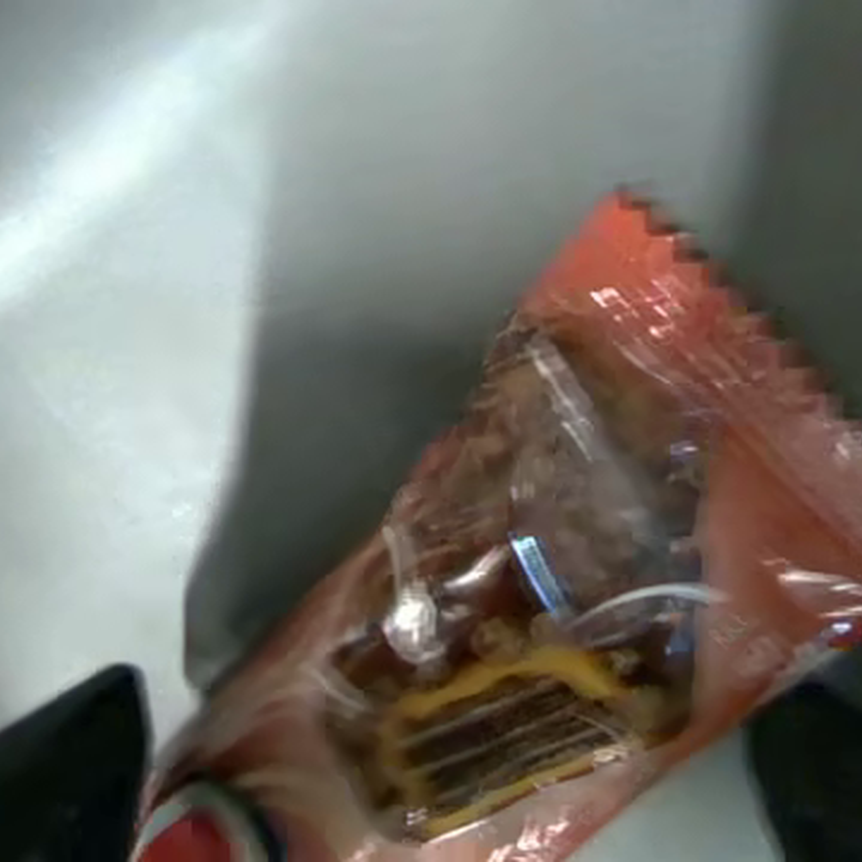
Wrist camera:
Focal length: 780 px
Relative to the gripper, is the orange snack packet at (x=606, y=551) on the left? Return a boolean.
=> False
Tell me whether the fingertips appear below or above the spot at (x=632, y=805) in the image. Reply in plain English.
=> In the image, the fingertips are above the spot at (x=632, y=805).
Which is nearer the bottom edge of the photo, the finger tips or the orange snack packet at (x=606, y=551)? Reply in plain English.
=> The finger tips are closer to the bottom edge than the orange snack packet at (x=606, y=551).
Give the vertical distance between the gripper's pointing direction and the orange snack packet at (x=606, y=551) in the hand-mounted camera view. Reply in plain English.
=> It's 25 millimeters up.
